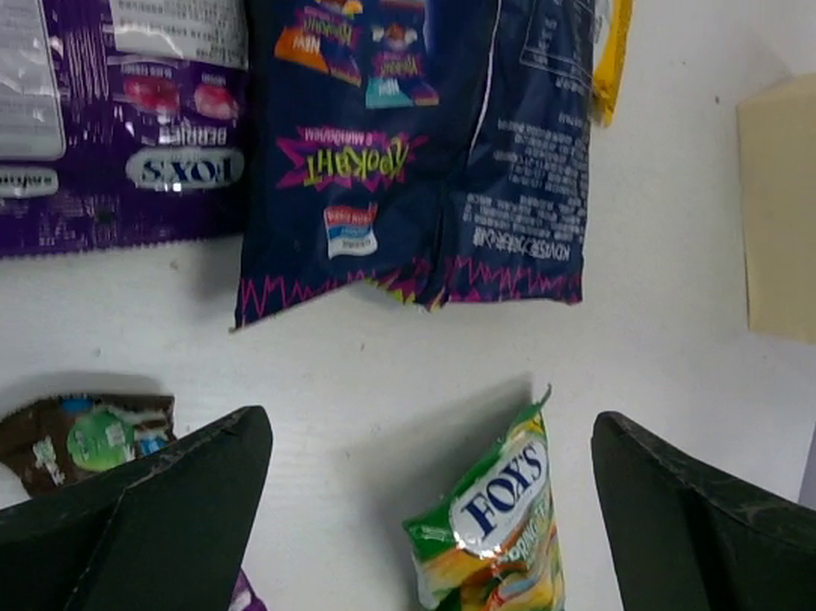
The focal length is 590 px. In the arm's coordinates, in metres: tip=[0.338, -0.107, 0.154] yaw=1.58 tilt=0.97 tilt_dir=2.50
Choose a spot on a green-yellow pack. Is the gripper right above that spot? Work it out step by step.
Green-yellow pack: pixel (491, 554)
Going straight down, the gripper lands at: (227, 355)
Error right in the picture ≈ 0.111 m
Error up in the picture ≈ -0.110 m
Picture right, in the arm's axes = (cos(yaw), sin(yaw)) = (cos(1.58), sin(1.58)) = (-0.009, 1.000)
Picture up, in the arm's axes = (-sin(yaw), cos(yaw)) = (-1.000, -0.009)
Move = error right · picture right + error up · picture up = 0.111 · (-0.009, 1.000) + (-0.110) · (-1.000, -0.009) = (0.109, 0.112) m
Goal = tip + move = (0.338, -0.107) + (0.109, 0.112) = (0.447, 0.005) m
Distance to move = √(0.109² + 0.112²) = 0.156 m
Lined up (within 0.02 m)? 0.156 ≥ 0.02, so no
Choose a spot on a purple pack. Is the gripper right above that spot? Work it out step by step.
Purple pack: pixel (101, 125)
Going straight down, the gripper lands at: (227, 355)
Error right in the picture ≈ -0.046 m
Error up in the picture ≈ 0.083 m
Picture right, in the arm's axes = (cos(yaw), sin(yaw)) = (cos(1.58), sin(1.58)) = (-0.009, 1.000)
Picture up, in the arm's axes = (-sin(yaw), cos(yaw)) = (-1.000, -0.009)
Move = error right · picture right + error up · picture up = -0.046 · (-0.009, 1.000) + 0.083 · (-1.000, -0.009) = (-0.083, -0.047) m
Goal = tip + move = (0.338, -0.107) + (-0.083, -0.047) = (0.255, -0.154) m
Distance to move = √((-0.083)² + (-0.047)²) = 0.095 m
Lined up (within 0.02 m)? 0.095 ≥ 0.02, so no
